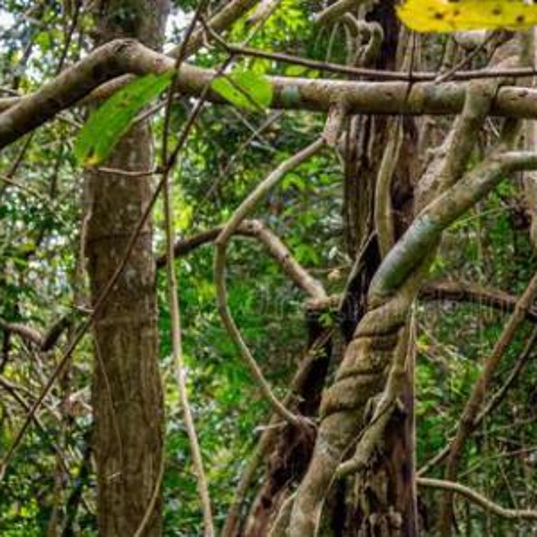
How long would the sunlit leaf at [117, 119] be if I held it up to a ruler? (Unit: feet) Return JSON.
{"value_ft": 0.4}
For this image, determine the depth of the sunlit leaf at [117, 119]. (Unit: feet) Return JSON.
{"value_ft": 6.3}
